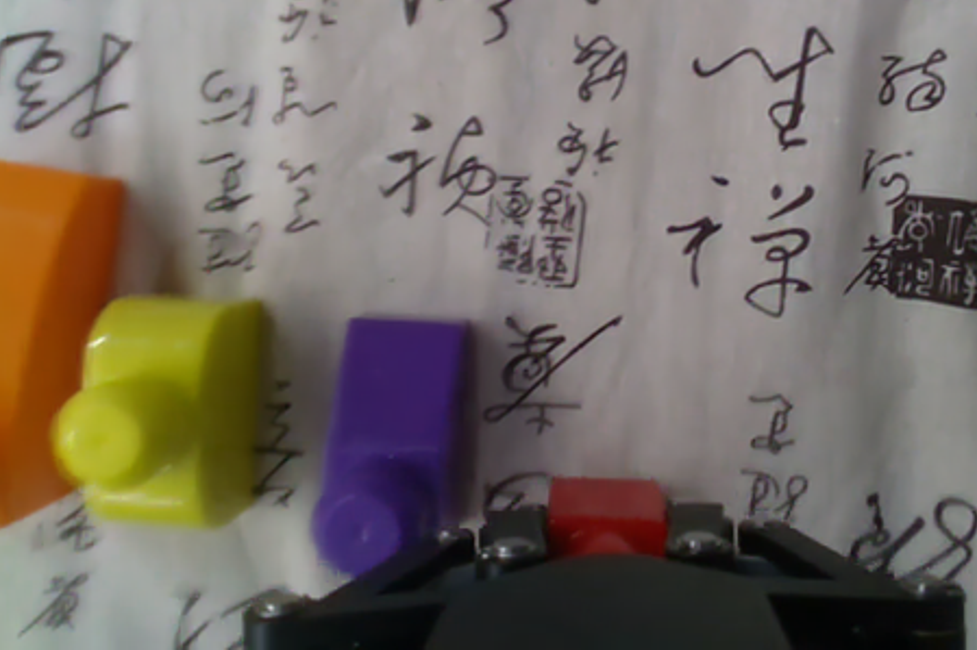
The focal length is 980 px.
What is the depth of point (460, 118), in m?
0.284
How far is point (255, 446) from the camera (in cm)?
28.4
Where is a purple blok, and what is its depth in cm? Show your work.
Position in the image: (390, 444)
Edges: (327, 443), (453, 452)
Span in the image = √((453 - 327)² + (452 - 443)²) = 126 px
Physical span ≈ 3.2 cm
Distance = focal length · physical span / span in the image = 980 · 3.2 / 126 = 24.9 cm
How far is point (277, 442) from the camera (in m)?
0.284
